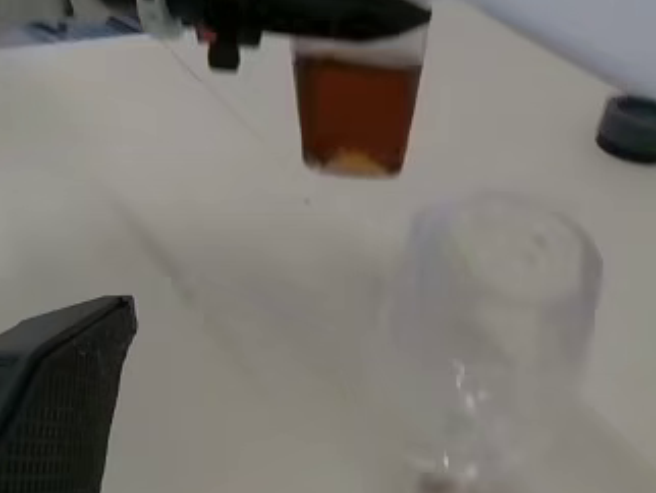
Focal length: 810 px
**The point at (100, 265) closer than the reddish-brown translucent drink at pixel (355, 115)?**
no

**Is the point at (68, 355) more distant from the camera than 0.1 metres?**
no

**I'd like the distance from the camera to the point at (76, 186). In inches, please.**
21.5 inches

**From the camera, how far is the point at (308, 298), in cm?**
47.7 centimetres

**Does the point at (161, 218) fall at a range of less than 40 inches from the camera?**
yes

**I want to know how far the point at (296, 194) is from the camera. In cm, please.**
56.6 centimetres

